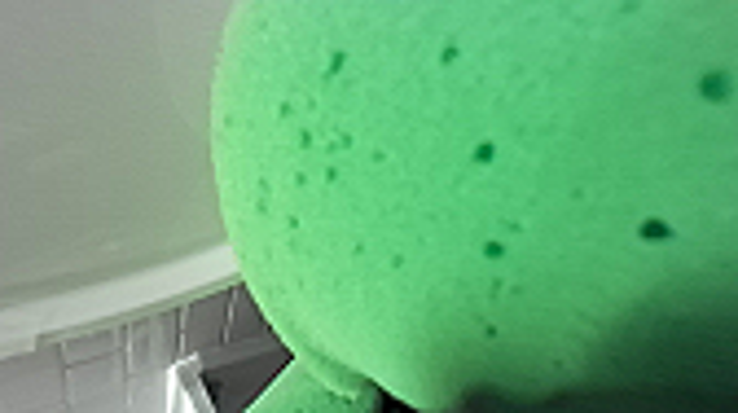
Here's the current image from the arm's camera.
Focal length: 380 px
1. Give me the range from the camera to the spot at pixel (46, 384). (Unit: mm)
558 mm.
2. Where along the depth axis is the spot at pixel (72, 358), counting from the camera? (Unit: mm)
558 mm.
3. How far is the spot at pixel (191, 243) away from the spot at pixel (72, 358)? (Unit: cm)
54.8 cm.
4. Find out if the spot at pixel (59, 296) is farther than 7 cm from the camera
Yes.
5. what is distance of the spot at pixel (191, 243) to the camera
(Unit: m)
0.179 m.
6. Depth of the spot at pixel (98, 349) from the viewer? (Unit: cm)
57.7 cm.
